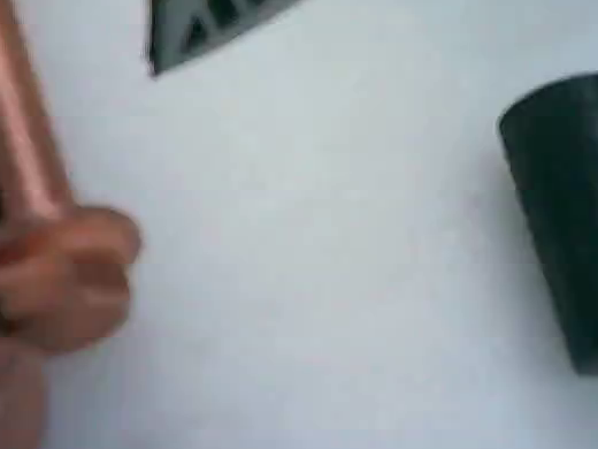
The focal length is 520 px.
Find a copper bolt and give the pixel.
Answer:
(25, 170)

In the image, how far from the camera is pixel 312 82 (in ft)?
0.522

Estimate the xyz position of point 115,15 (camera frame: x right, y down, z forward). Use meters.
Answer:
(-0.053, -0.060, 0.151)

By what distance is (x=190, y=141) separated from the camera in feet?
0.538

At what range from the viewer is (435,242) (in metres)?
0.179

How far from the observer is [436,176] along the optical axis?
170 mm

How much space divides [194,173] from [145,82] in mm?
31

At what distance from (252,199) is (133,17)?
2.52 inches

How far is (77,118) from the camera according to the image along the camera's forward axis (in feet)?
0.527

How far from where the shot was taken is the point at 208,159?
16.6 cm

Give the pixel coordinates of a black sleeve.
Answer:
(595, 221)

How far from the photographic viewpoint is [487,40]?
15.7cm

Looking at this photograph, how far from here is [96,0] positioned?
15.0cm

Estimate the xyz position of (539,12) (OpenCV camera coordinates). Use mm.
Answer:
(72, -64, 156)

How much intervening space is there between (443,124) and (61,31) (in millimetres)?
118

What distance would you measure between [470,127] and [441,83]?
0.017 metres
